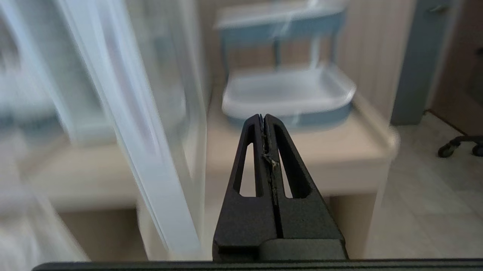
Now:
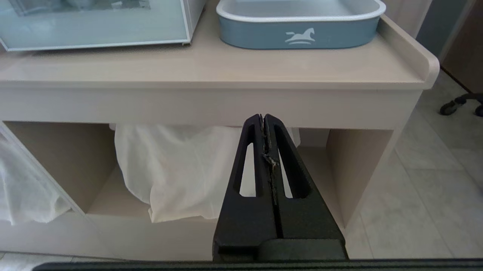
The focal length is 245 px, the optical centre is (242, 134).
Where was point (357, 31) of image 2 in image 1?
[333, 115]
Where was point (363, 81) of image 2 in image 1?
[340, 158]
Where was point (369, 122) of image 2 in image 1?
[353, 187]
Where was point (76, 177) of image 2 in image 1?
[103, 249]
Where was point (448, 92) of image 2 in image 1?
[443, 135]
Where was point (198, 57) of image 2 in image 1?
[210, 144]
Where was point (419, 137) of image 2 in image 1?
[422, 182]
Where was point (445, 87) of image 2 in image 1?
[439, 131]
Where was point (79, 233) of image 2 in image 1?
out of view
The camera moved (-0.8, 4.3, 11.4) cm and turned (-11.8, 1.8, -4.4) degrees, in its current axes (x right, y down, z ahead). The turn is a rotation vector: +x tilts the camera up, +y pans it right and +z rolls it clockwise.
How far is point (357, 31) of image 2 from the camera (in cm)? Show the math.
In image 1: (333, 115)
Lens distortion: small
Corrected for the turn = (333, 115) rotated by (11.8, -1.8, 4.4) degrees = (331, 70)
Parallax in y = 70 - 31 = 39 px
Pixels from centre = 70 - 134 = -64 px
Depth = (focal length · move down - pixels from centre · move ahead) / parallax = (245 · 4.3 - (-64) · 11.4) / 39 = (1053.5 - (-729.6)) / 39 = 1783.1 / 39 = 45.7 cm
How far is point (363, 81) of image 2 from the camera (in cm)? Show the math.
In image 1: (340, 158)
Lens distortion: small
Corrected for the turn = (340, 158) rotated by (11.8, -1.8, 4.4) degrees = (331, 115)
Parallax in y = 115 - 81 = 34 px
Pixels from centre = 115 - 134 = -19 px
Depth = (focal length · move down - pixels from centre · move ahead) / parallax = (245 · 4.3 - (-19) · 11.4) / 34 = (1053.5 - (-216.6)) / 34 = 1270.1 / 34 = 37.4 cm
